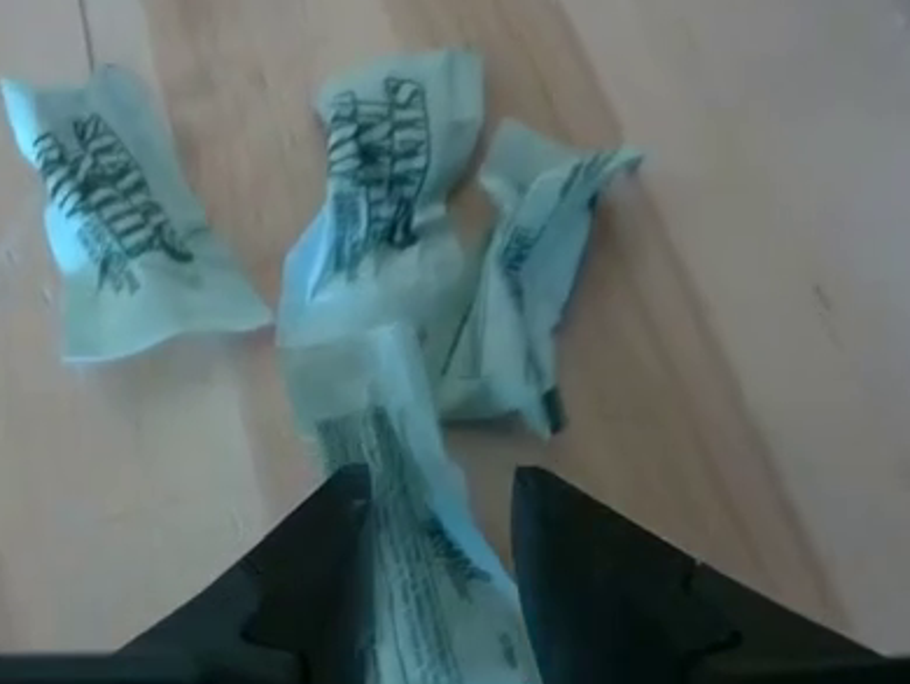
In the image from the wrist camera, what shift lines the gripper up on the flatter printed wrapper at 152,276? No need to be exact.
left by 4 cm, up by 3 cm

Looking at this photo, what's the depth of the flatter printed wrapper at 152,276? No need to be exact.
about 12 cm

